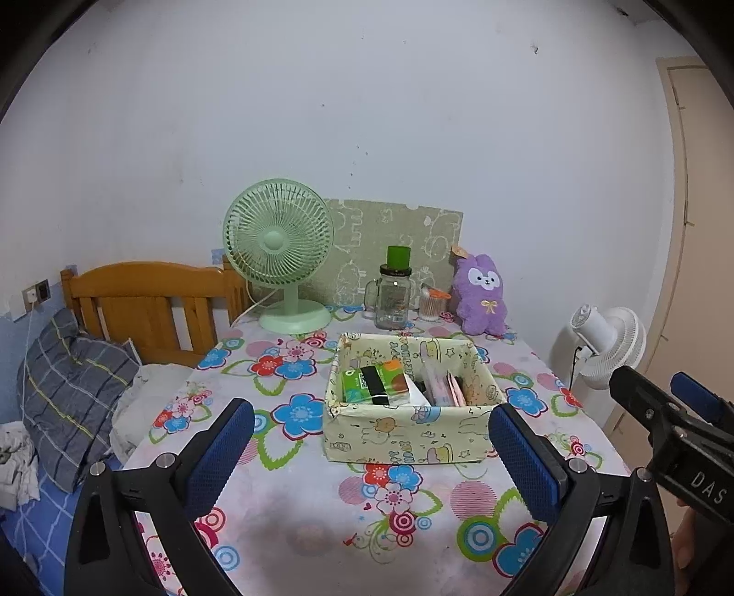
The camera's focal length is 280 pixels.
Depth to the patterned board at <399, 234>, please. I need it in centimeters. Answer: 70.7 centimeters.
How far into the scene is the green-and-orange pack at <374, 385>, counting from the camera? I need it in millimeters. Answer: Maybe 319 millimeters.
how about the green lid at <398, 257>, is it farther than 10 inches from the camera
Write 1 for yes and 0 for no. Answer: 1
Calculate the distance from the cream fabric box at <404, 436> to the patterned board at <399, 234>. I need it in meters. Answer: Best guess: 0.552 meters.
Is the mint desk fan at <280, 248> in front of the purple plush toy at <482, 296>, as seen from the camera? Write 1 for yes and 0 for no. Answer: 1
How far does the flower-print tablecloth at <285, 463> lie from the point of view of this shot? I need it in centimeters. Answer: Looks like 29.5 centimeters.
